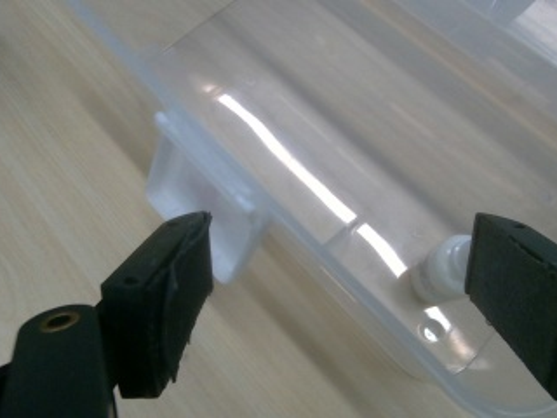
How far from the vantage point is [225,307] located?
0.235 m

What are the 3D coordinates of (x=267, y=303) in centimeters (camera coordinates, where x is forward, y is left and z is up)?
(23.3, 0.6, -5.8)

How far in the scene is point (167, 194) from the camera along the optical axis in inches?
7.89

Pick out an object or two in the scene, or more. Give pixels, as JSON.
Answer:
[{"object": "small white fitting", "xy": [442, 265]}]

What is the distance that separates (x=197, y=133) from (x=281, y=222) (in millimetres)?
101

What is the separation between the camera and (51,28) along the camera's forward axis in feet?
1.030

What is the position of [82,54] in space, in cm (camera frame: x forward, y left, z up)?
(30.4, 15.2, 12.0)

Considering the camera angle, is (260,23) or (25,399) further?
(260,23)

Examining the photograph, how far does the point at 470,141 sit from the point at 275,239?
15.1 centimetres

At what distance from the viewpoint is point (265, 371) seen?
22.1 cm

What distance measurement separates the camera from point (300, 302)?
0.232 metres

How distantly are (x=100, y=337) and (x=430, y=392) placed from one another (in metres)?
0.206

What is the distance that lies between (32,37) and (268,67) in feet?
0.632

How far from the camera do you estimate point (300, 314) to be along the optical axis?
22.9 cm

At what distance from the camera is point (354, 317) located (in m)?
0.226

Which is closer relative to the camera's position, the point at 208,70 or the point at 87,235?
the point at 87,235

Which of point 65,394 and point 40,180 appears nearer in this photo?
point 65,394

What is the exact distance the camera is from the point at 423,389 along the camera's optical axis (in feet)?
0.691
